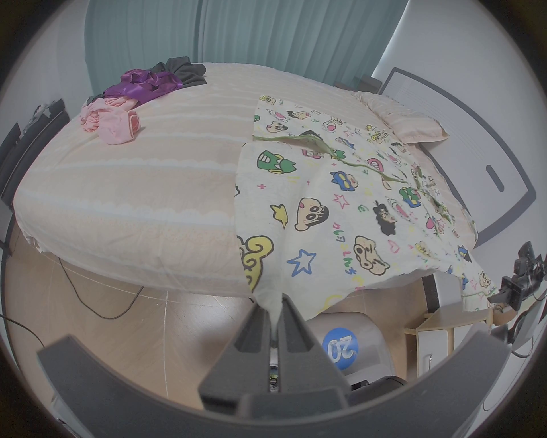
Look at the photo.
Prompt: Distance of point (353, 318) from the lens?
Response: Approx. 29.3 centimeters.

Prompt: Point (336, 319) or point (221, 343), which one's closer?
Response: Point (336, 319).

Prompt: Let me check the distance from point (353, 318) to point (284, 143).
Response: Approx. 41.3 centimeters.

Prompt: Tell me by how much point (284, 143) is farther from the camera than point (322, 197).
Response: Approx. 5.2 centimeters.

